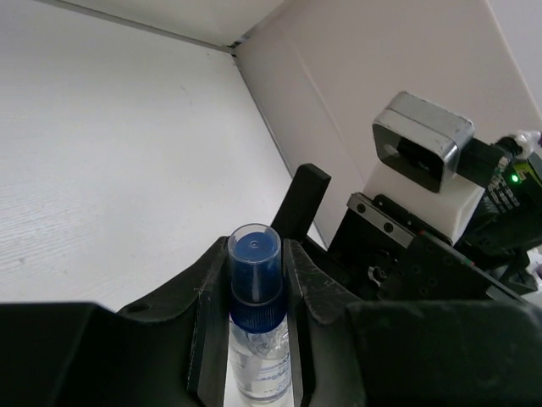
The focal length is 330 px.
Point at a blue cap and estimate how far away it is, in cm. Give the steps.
Position in the image: (258, 292)
Edge pixels: (255, 224), (259, 331)
Span in pixels = sqrt((259 - 255)**2 + (331 - 224)**2) = 107 px
Real span ~ 4.1 cm
Distance from the camera = focal length * real span / span in pixels = 330 * 4.1 / 107 = 12.6 cm
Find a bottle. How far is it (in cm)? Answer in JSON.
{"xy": [258, 326], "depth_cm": 12.5}
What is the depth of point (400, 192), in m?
0.191
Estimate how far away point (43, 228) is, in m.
0.353
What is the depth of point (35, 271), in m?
0.331
